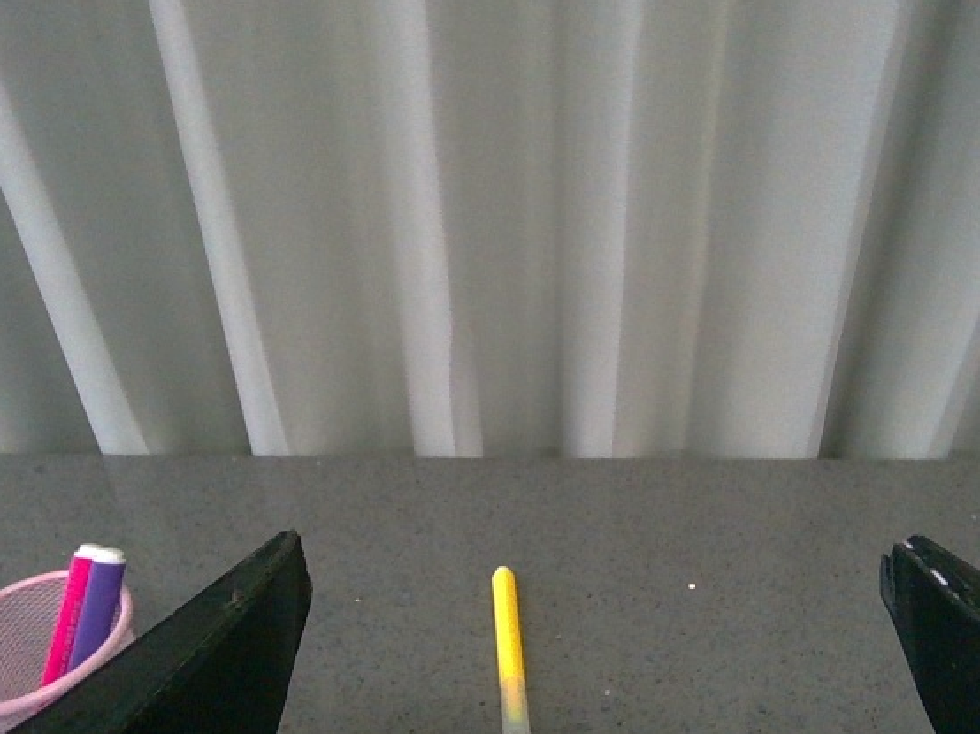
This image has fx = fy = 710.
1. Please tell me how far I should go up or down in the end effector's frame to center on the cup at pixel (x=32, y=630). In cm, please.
23.3 cm down
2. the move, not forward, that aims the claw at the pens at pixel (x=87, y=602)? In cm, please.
23.6 cm to the left; 20.2 cm down
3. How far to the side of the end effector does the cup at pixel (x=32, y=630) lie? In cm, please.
28.0 cm to the left
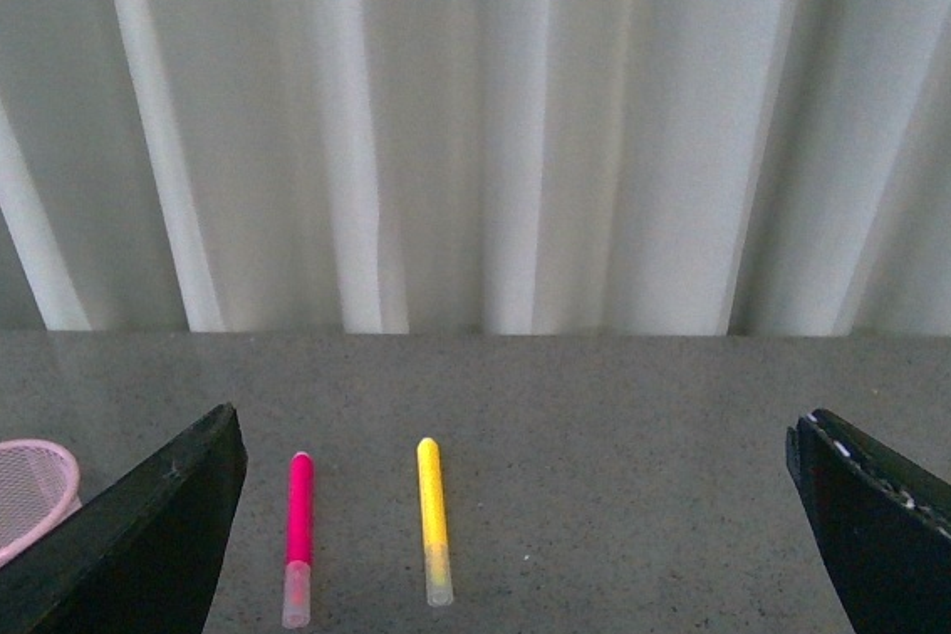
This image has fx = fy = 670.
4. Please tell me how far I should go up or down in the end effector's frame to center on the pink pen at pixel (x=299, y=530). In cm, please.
28.6 cm down
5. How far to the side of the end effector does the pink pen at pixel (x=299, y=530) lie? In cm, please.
10.7 cm to the left
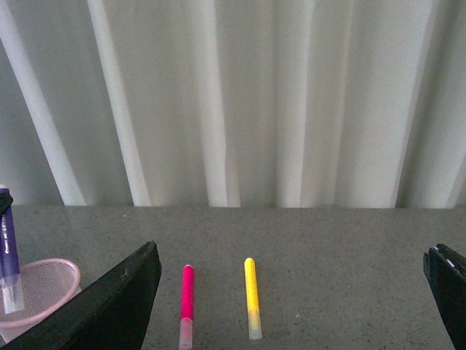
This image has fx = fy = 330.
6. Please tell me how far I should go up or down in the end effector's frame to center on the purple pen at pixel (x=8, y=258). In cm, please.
17.9 cm down
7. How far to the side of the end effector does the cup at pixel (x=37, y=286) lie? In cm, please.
27.6 cm to the left
